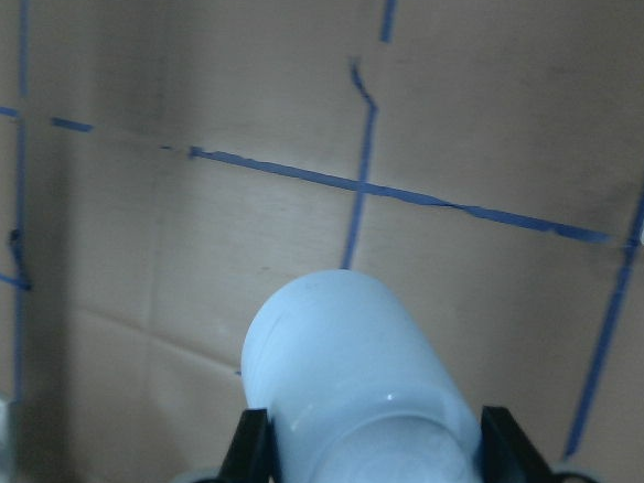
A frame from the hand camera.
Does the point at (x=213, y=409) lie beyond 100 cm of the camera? No
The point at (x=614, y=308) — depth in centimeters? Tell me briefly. It's 41.4 cm away.
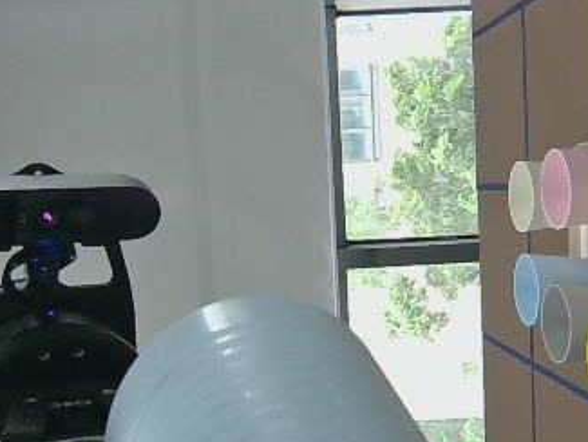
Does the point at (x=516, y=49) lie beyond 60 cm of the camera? Yes
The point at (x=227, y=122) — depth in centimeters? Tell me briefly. It's 232.2 cm away.
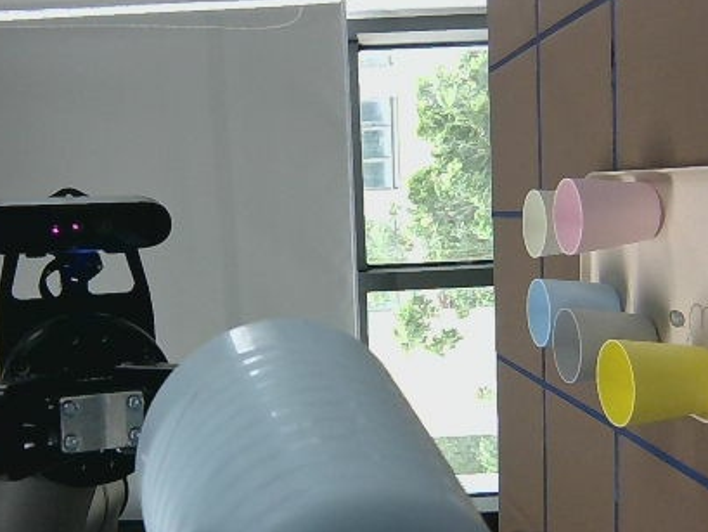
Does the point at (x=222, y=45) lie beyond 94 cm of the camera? Yes
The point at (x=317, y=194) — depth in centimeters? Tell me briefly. It's 233.7 cm away.
